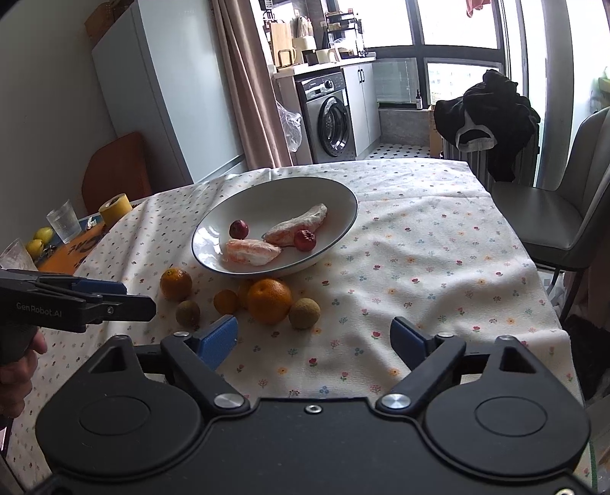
What distance is the spot at <528, 186> from the camera at?
Answer: Around 0.967 meters.
Check whether the distance from the camera to the spot at <411, 345> exceeds 0.07 meters.
Answer: Yes.
In the actual world, the spot at <238, 85> is how far from the spot at <402, 73>?
Answer: Around 1.967 meters.
How far back from the spot at <480, 309> is the spot at <402, 73> along the optical axis?
Answer: Around 2.069 meters.
The spot at <238, 85> — depth?
Answer: Around 1.102 meters.
